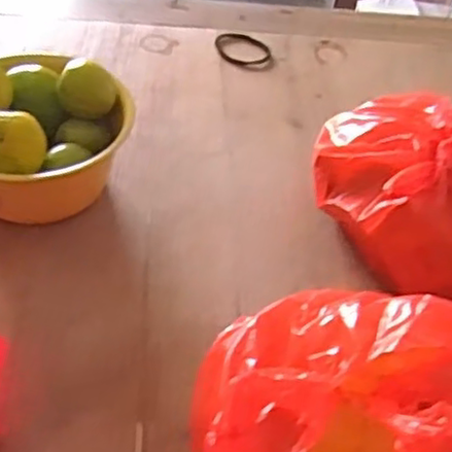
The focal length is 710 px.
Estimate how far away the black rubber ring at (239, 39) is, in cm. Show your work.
Opposite edges: (214, 44), (273, 59)
Actual span ~ 7.7 cm
Apparent span = sqrt((273 - 214)**2 + (59 - 44)**2) = 61 px
Depth = focal length * actual span / apparent span = 710 * 7.7 / 61 = 89.6 cm
